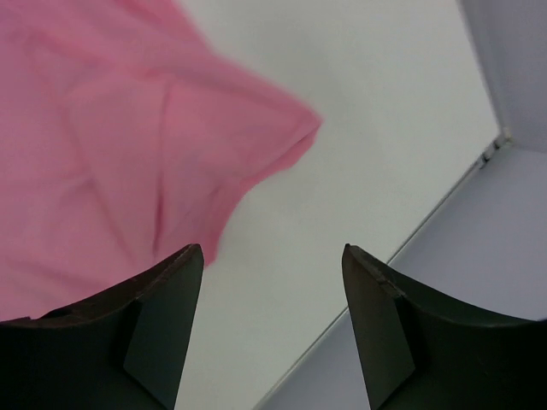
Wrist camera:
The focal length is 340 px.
1. Is the spot at (202,367) or the spot at (182,31) the nearer one?
(A) the spot at (202,367)
(B) the spot at (182,31)
B
2. Which one is closer up, the spot at (354,126) or the spot at (139,239)?
(A) the spot at (354,126)
(B) the spot at (139,239)
B
3. Where along the depth axis is the spot at (227,66), counting from the camera?
(A) 5.7 in
(B) 12.4 in
(C) 26.7 in
B
4. What distance is the spot at (267,102) from the camera at?
(A) 13.4 in
(B) 22.9 in
A
5. Calculate the distance from the spot at (202,367) to the spot at (182,31).
(A) 9.0 in
(B) 5.6 in
(C) 14.6 in
C
